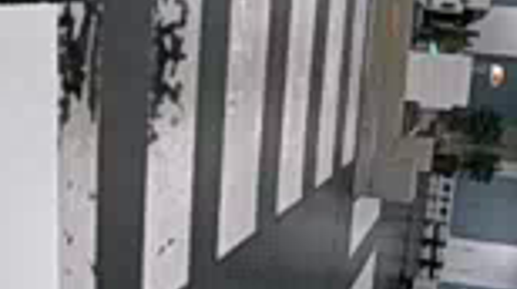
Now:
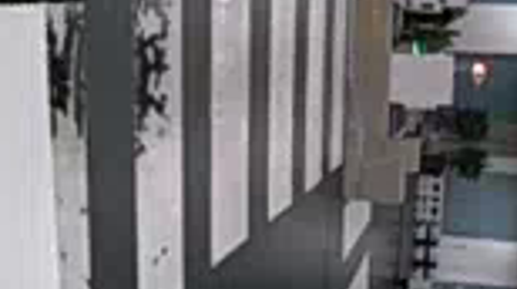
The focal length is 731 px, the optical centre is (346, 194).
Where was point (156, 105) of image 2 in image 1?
[170, 93]
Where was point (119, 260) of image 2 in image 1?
[125, 248]
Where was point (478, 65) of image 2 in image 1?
[496, 67]
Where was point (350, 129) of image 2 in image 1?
[364, 125]
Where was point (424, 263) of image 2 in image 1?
[430, 263]
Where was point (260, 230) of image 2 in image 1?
[268, 223]
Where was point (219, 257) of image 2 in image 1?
[226, 248]
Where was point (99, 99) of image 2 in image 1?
[113, 84]
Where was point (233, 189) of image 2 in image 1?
[243, 181]
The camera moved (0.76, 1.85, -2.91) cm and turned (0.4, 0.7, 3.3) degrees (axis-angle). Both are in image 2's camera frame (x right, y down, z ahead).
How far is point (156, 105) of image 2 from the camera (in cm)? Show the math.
Match in image 1: (170, 93)
Lens distortion: small
Without the rotation = (170, 93) rotated by (-0.4, -0.7, -3.3) degrees = (155, 108)
Disparity in y = 108 - 105 = 3 px, too small to triangulate
Depth by eye ≈ 262.3 cm
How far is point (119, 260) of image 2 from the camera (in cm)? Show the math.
Match in image 1: (125, 248)
Lens distortion: small
Without the rotation = (125, 248) rotated by (-0.4, -0.7, -3.3) degrees = (119, 266)
Disparity in y = 266 - 260 = 6 px, too small to triangulate
Depth by eye ≈ 243.2 cm
